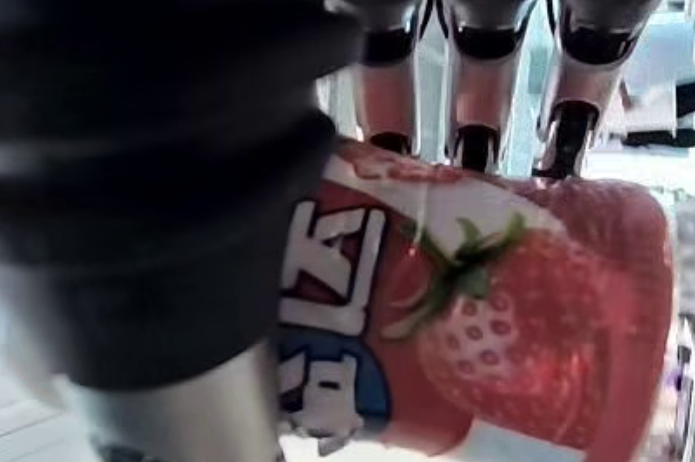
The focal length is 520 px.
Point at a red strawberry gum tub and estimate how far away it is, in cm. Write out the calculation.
Position in the image: (475, 318)
Endpoints: (450, 453), (496, 177)
Size in pixels = sqrt((496 - 450)^2 + (453 - 177)^2) = 280 px
Actual size: about 5.1 cm
Depth = focal length * actual size / size in pixels = 520 * 5.1 / 280 = 9.5 cm
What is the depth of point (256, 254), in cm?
6.3
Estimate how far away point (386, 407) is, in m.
0.092
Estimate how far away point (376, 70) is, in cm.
14.2
